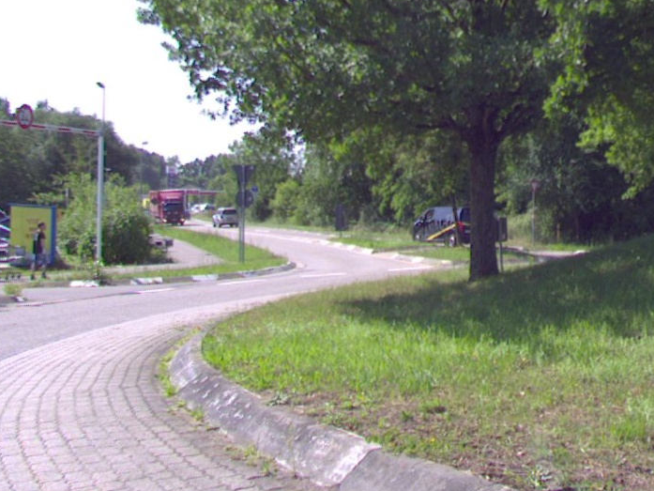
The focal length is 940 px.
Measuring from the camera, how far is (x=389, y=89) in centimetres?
931

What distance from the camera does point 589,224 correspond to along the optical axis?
43870mm

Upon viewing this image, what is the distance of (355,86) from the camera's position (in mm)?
9099

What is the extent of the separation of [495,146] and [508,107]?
2.72 feet

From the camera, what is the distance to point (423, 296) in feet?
47.2

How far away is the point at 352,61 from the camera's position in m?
9.86

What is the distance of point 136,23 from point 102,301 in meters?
8.21

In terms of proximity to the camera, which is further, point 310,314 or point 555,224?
point 555,224

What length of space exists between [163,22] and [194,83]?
98 cm

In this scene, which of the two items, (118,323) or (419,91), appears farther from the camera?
(118,323)

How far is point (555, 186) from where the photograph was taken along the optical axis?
137 ft

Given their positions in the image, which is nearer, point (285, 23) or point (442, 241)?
point (285, 23)

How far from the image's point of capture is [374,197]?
61249mm

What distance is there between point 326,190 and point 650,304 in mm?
63760

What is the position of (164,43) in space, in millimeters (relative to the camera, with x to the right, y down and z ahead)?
(-2206, -2742, 13380)

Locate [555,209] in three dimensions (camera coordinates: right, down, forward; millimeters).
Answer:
(10606, -1565, 42415)

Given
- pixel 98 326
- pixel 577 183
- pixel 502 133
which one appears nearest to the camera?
pixel 502 133

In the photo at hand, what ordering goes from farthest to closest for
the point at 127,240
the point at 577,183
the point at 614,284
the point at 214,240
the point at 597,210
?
the point at 214,240 > the point at 597,210 > the point at 577,183 > the point at 127,240 > the point at 614,284

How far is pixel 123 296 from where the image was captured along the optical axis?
22059 millimetres

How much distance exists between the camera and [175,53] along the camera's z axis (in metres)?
13.3

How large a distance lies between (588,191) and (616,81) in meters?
30.0

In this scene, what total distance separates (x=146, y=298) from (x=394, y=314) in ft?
33.6

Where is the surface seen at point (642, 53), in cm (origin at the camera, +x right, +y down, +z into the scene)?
(427, -252, 1207)
